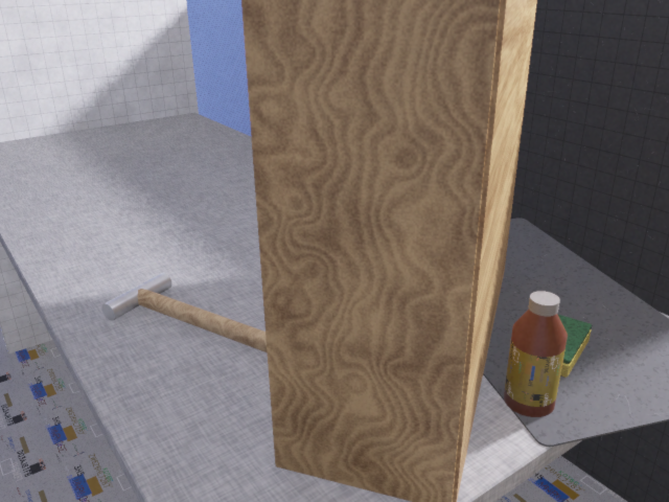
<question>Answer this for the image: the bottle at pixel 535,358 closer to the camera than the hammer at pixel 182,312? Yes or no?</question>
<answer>Yes.</answer>
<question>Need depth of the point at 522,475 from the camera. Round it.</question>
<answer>62 centimetres.</answer>
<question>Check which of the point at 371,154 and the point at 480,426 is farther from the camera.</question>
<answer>The point at 480,426.</answer>
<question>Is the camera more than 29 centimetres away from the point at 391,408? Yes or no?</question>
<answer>Yes.</answer>
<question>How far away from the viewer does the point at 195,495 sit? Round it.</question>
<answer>58 centimetres.</answer>
